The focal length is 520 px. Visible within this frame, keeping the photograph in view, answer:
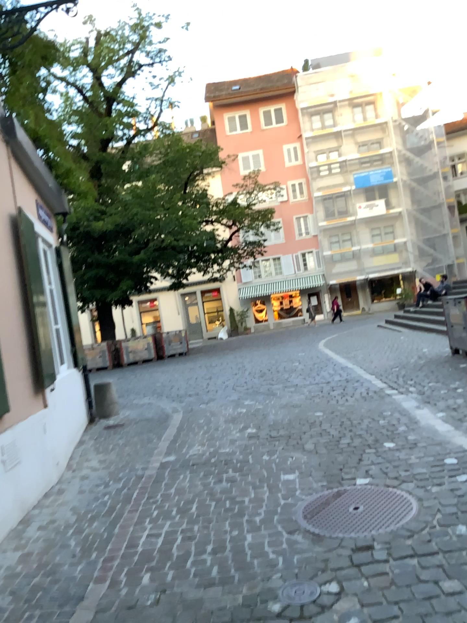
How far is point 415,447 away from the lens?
3975 mm

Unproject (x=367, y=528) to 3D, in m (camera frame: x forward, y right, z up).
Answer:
(2.80, 0.73, -1.21)

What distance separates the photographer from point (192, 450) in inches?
183

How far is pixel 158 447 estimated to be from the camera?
489 centimetres

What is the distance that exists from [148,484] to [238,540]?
1.30 metres

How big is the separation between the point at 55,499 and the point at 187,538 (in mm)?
1372

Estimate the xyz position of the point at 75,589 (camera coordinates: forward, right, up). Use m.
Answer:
(2.61, -0.79, -1.43)

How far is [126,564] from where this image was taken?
9.17 ft

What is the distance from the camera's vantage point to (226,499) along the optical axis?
3461 millimetres

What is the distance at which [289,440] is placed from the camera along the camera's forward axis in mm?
4574

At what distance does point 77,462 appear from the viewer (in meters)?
4.70

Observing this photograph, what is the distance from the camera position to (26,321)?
4.28 meters

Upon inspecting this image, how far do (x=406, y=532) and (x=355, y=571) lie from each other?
45 centimetres

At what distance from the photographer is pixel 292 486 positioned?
11.5 ft

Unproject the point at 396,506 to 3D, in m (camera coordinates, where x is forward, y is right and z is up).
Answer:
(3.00, 0.95, -1.17)
